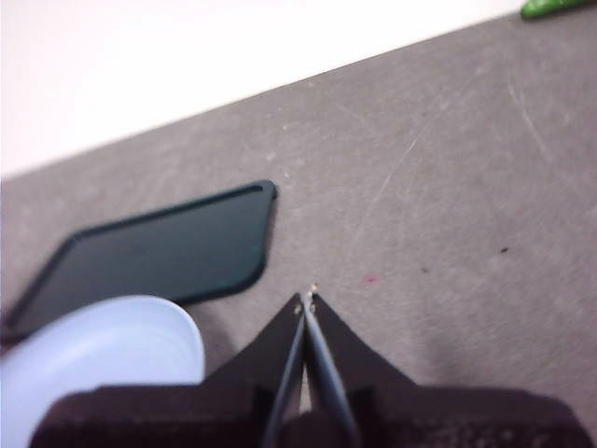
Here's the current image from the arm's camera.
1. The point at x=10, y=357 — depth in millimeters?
326 mm.
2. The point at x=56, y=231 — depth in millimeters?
543 mm.
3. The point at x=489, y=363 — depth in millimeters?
222 mm.
